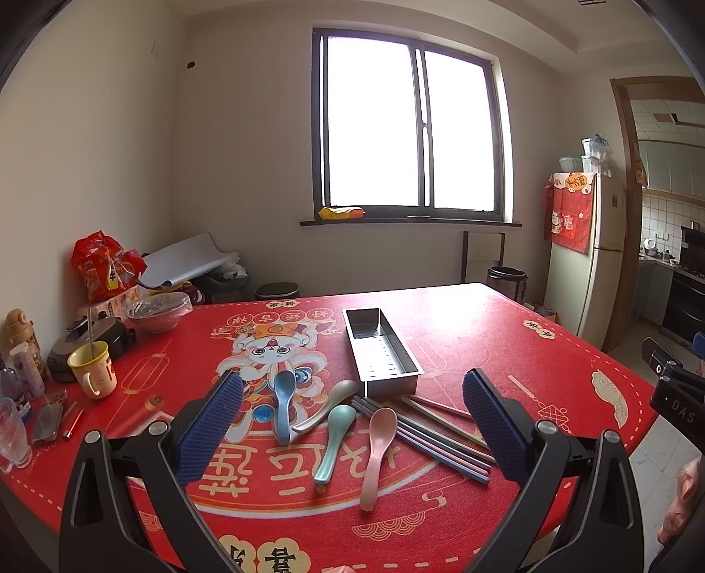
- The spot at (286, 260) — depth, in millimetres? Just the number.
= 1507
- Please give distance of the grey spoon at pixel (328, 403) from the covered bowl at pixel (157, 309). In millimetres, please. Just the number.
= 546
- How far into the scene is the steel utensil tray at pixel (381, 348), counting from the camera, in millimetres? Just the number.
= 541
- Compute the depth of the red tablecloth at pixel (476, 335) in camera coordinates. In millimetres, please. Just the number.
= 570
- Under 700 mm from the camera, the grey spoon at pixel (328, 403)? True or false?
= True
- Give me the difference in range between the covered bowl at pixel (157, 309) and the green spoon at pixel (335, 439), the first being farther. In millimetres, please. Just the number.
= 286
- Range to the blue spoon at pixel (283, 403), in millimetres? Just the number.
= 359
- Measure the red tablecloth at pixel (476, 335) to the green spoon at pixel (335, 439), straight line. In millimetres, please. Just the number.
= 414
